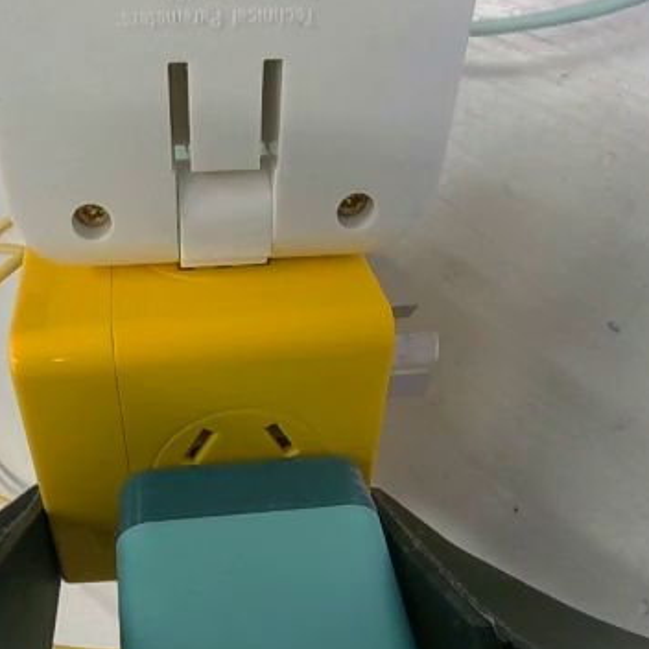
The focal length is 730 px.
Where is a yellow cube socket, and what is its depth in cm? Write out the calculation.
Position in the image: (165, 380)
Opposite edges: (25, 420), (383, 416)
Span in pixels = sqrt((383 - 25)^2 + (420 - 416)^2) = 358 px
Physical span: about 5.6 cm
Distance from the camera = focal length * physical span / span in pixels = 730 * 5.6 / 358 = 11.4 cm
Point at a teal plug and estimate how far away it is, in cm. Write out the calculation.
Position in the image: (268, 646)
Opposite edges: (122, 641), (404, 610)
Span in pixels = sqrt((404 - 122)^2 + (641 - 610)^2) = 284 px
Physical span: about 3.9 cm
Distance from the camera = focal length * physical span / span in pixels = 730 * 3.9 / 284 = 10.0 cm
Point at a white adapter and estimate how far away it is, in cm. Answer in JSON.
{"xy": [222, 93], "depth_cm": 9.2}
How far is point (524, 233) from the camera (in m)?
0.164
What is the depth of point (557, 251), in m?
0.161
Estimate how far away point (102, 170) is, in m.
0.098
